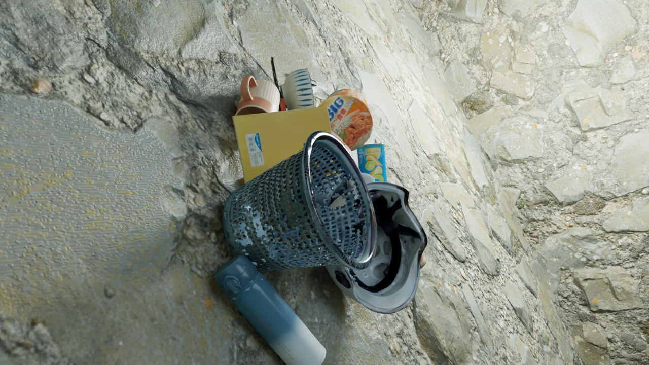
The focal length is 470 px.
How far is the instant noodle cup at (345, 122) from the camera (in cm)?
119.9
